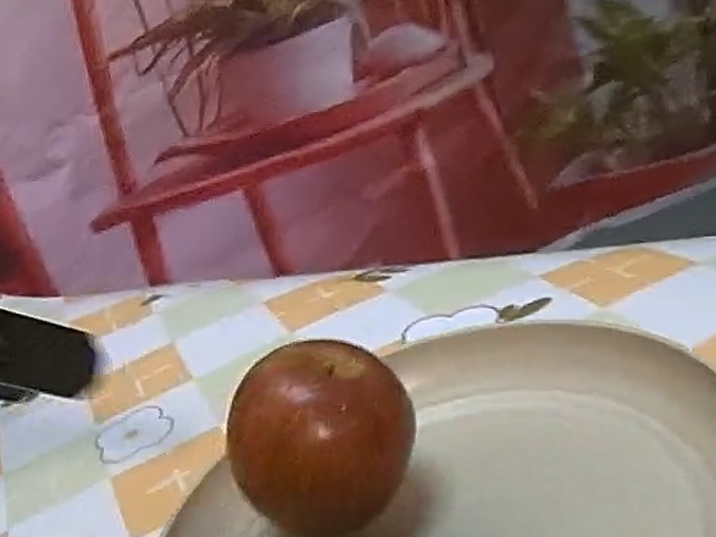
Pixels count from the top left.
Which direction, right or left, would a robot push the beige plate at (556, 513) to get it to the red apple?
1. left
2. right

1

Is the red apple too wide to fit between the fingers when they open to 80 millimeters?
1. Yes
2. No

2

